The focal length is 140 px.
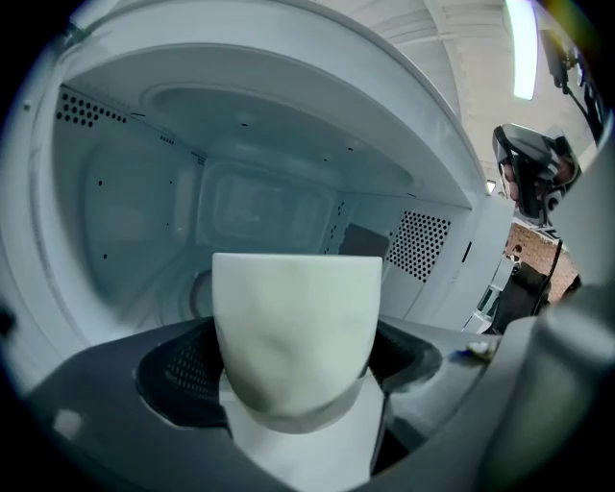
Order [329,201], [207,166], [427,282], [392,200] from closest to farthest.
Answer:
[427,282] → [392,200] → [207,166] → [329,201]

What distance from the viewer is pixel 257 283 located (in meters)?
0.061

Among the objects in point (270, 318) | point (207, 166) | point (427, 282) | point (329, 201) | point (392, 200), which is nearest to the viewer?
point (270, 318)

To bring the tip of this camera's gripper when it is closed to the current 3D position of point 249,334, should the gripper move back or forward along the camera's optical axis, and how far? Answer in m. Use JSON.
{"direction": "back", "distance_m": 0.048}

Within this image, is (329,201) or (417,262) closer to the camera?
(417,262)

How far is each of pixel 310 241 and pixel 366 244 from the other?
0.164m

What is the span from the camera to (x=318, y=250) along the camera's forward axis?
1.222 ft

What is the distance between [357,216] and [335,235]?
0.245ft

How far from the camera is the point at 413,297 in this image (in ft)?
0.447

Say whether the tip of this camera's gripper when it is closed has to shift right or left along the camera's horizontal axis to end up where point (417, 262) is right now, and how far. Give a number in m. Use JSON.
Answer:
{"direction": "right", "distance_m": 0.113}

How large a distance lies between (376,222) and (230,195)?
0.953 ft

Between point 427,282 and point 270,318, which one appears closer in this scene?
point 270,318

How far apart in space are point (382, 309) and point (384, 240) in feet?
0.311

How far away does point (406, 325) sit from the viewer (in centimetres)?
6.9

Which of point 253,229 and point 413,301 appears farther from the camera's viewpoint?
point 253,229

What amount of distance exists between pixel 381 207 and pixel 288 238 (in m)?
0.218

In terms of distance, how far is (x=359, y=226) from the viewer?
249 millimetres

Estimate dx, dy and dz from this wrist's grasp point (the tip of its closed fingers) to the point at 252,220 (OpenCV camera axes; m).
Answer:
(-0.135, -0.109, 0.201)

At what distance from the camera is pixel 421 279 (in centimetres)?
13.2

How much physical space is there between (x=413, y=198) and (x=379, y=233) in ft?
0.227

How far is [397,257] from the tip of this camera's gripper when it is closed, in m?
0.124

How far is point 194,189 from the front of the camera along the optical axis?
22.4 centimetres

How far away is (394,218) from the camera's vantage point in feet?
0.585

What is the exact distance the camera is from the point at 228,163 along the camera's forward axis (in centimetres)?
25.0

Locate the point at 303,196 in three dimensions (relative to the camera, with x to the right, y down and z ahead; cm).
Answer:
(-1.3, -11.2, 32.4)

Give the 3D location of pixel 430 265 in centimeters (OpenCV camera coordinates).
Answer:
(12.7, 2.2, 12.4)

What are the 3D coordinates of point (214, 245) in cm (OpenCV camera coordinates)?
(-20.8, 0.1, 28.7)
